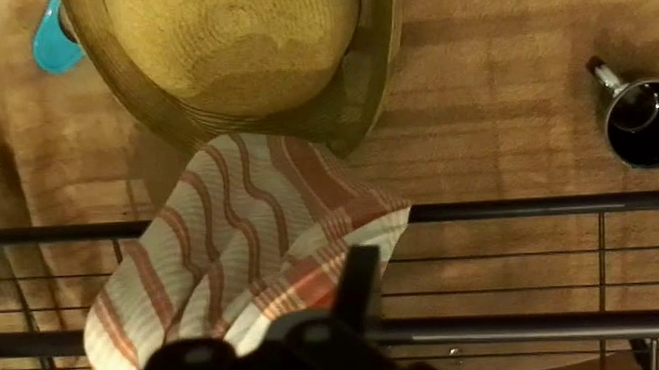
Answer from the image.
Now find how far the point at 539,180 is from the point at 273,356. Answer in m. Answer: 0.523 meters
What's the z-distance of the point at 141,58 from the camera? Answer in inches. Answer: 20.3 inches
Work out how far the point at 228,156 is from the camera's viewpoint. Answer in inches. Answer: 20.0 inches
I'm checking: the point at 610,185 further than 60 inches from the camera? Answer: No
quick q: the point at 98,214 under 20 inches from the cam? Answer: No
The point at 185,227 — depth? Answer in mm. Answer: 422 millimeters
